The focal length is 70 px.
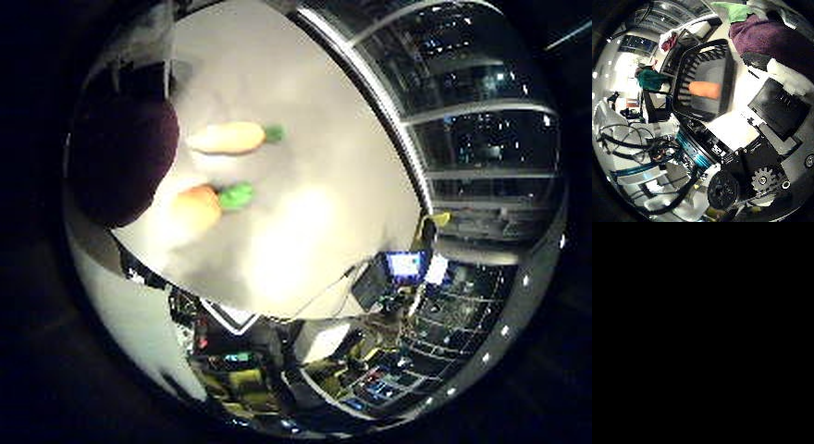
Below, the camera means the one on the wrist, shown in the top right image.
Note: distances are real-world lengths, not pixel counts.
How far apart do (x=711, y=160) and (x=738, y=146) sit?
0.563ft

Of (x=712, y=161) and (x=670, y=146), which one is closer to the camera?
(x=712, y=161)

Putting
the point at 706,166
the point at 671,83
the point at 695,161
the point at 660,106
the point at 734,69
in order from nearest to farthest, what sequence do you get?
the point at 734,69 < the point at 706,166 < the point at 695,161 < the point at 660,106 < the point at 671,83

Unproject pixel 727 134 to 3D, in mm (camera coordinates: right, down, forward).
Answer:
(126, 127, 342)

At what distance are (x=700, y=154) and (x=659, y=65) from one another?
1.720 metres

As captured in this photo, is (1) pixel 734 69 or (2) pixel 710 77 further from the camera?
(2) pixel 710 77

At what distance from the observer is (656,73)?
5.112ft

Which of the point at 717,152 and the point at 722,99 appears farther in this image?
the point at 717,152

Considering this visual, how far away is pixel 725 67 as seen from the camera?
20.7 centimetres

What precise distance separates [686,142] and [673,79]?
2030mm

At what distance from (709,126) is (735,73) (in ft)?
1.094

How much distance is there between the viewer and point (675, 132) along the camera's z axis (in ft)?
1.679

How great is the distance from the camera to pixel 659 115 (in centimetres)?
65.6

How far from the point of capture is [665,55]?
3.331 ft

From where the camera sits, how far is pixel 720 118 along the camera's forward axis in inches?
14.45

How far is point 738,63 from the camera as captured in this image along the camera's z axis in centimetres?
28.9

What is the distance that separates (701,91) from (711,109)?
121 millimetres

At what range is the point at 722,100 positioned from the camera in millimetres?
242

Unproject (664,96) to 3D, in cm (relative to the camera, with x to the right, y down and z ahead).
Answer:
(-118.2, -42.2, 200.1)

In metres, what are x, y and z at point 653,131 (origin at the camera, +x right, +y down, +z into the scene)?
(-0.322, 0.132, 0.395)

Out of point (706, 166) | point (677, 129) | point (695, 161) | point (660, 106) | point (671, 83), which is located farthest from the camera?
point (671, 83)

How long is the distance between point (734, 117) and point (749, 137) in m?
0.125

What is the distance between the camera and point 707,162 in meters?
0.361
